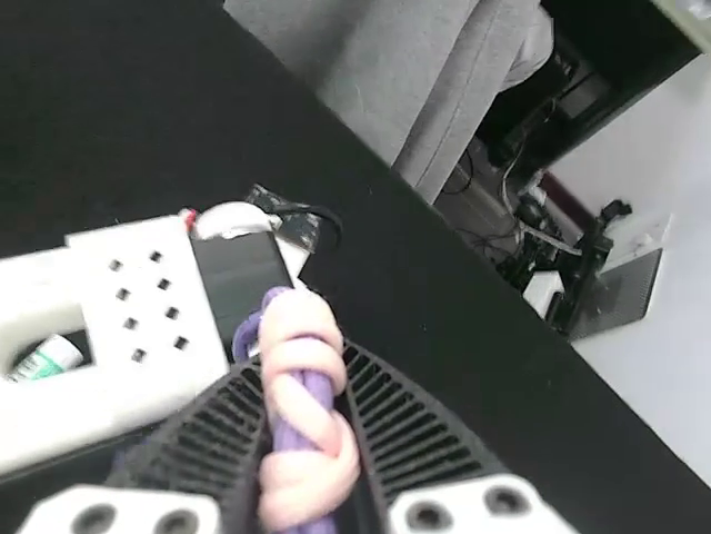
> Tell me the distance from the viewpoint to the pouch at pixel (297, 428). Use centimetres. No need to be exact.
9 cm
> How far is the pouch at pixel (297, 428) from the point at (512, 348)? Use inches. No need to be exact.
15 in
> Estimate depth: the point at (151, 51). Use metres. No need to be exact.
0.41 m
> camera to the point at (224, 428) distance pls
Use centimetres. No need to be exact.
9 cm
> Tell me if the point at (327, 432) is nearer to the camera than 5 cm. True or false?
False
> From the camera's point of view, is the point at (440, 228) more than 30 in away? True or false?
False
